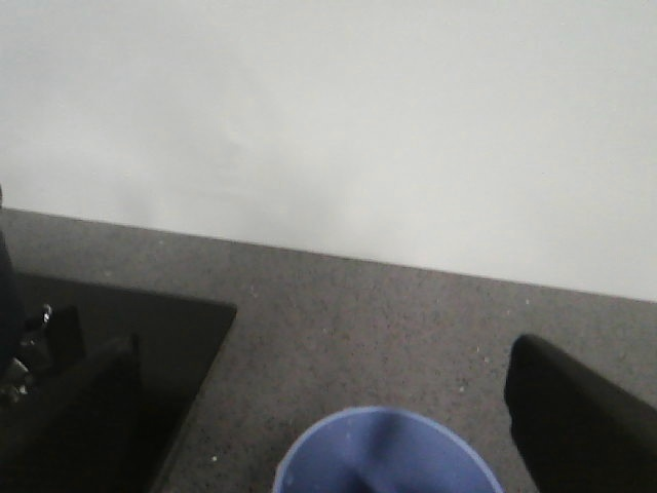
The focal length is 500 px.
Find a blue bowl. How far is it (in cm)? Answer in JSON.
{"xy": [361, 449], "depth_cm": 22.3}
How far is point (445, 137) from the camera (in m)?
0.435
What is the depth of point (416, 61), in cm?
40.7
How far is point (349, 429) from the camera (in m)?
0.218
